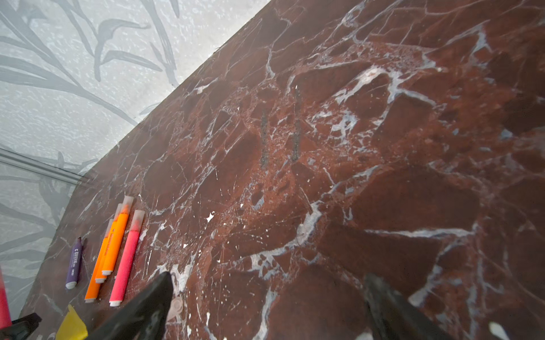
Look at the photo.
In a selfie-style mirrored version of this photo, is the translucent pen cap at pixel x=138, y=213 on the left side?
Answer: no
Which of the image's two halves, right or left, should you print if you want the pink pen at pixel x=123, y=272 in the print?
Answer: left
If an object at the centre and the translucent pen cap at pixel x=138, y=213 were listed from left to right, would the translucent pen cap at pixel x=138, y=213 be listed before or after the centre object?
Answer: before
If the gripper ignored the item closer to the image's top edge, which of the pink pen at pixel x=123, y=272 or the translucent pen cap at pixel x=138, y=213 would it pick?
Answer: the pink pen
